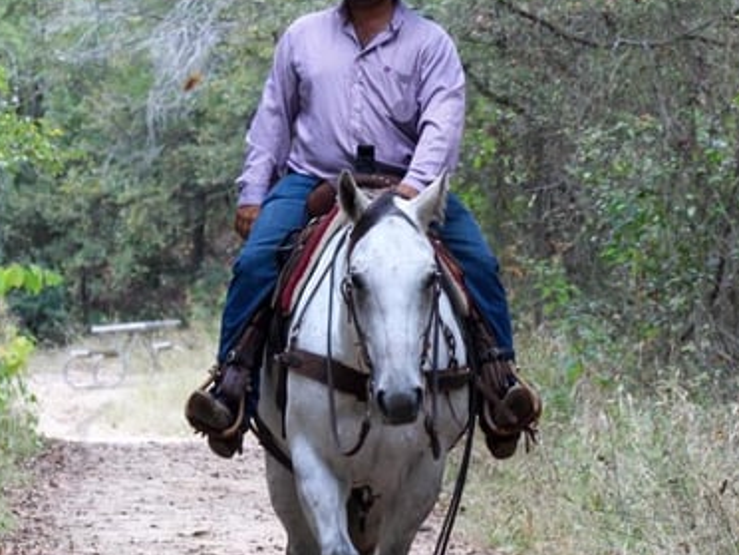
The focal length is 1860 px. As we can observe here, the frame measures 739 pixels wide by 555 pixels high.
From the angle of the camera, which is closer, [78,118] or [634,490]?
[634,490]

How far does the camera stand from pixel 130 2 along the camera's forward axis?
3174 centimetres

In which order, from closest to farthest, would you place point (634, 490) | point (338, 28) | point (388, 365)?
point (388, 365) < point (338, 28) < point (634, 490)

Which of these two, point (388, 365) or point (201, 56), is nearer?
point (388, 365)

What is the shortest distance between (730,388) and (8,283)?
640 centimetres

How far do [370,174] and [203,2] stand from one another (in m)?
19.1

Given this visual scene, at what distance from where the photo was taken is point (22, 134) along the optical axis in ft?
55.3

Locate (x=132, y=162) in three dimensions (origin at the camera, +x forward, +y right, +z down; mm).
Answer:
(35978, -4571, -2220)

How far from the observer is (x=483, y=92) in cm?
1655

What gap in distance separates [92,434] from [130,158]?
1150 cm

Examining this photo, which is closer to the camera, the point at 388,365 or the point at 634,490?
the point at 388,365

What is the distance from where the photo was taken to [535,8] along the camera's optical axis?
15513 mm

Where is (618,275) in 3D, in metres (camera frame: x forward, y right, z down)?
(15.53, 2.09, -0.02)

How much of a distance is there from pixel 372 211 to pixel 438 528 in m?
7.17

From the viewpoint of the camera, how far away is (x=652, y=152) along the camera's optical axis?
46.0 ft

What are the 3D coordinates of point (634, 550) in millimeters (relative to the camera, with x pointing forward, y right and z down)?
(11222, 1606, 1648)

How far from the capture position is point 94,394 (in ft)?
100

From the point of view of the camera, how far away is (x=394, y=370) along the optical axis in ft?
22.8

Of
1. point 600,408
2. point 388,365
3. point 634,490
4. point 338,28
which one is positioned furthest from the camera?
point 600,408

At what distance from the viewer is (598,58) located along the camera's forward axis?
1508cm

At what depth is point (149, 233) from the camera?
3697 cm

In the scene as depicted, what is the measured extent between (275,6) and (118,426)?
927cm

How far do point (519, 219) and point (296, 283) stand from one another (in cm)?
1010
